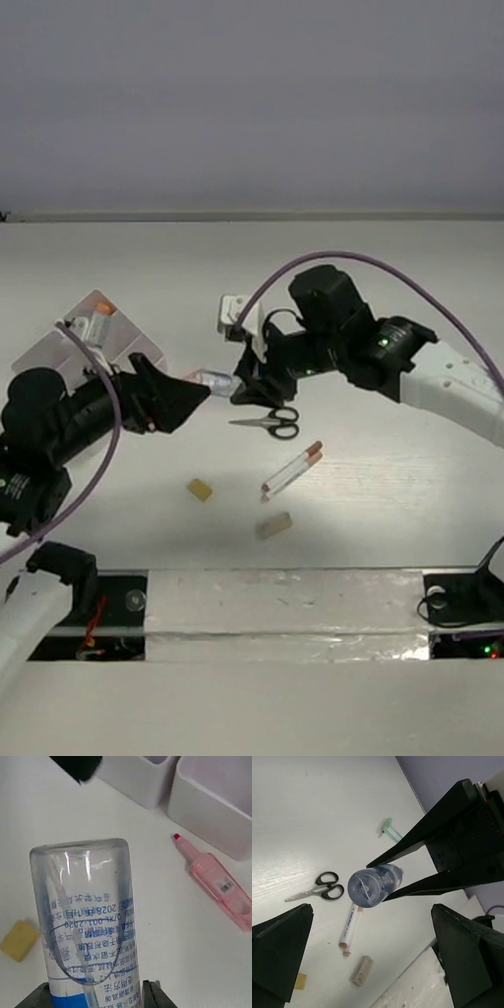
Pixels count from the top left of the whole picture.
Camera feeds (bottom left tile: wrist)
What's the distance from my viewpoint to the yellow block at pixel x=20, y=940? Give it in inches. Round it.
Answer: Relative to the camera, the yellow block at pixel x=20, y=940 sits at a depth of 13 in.
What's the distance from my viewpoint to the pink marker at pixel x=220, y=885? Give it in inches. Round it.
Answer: Relative to the camera, the pink marker at pixel x=220, y=885 sits at a depth of 14 in.
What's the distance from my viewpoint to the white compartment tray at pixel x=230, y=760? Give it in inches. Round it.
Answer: Relative to the camera, the white compartment tray at pixel x=230, y=760 sits at a depth of 13 in.
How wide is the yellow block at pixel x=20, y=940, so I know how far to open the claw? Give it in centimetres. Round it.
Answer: The estimated width of the yellow block at pixel x=20, y=940 is 3 cm.
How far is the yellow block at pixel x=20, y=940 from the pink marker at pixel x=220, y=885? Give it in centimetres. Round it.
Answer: As the crow flies, the yellow block at pixel x=20, y=940 to the pink marker at pixel x=220, y=885 is 18 cm.
